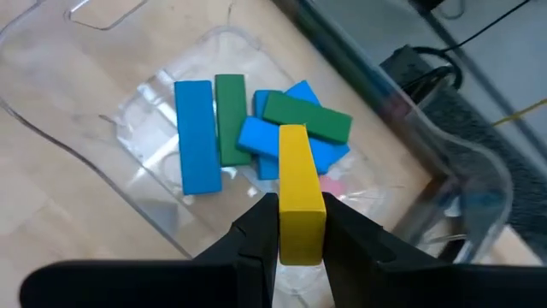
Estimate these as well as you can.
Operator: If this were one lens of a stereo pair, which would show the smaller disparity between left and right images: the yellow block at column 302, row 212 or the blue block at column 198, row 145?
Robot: the blue block
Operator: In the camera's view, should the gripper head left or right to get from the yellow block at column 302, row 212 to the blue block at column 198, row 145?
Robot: left
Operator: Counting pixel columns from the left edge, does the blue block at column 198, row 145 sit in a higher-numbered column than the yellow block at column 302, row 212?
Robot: no
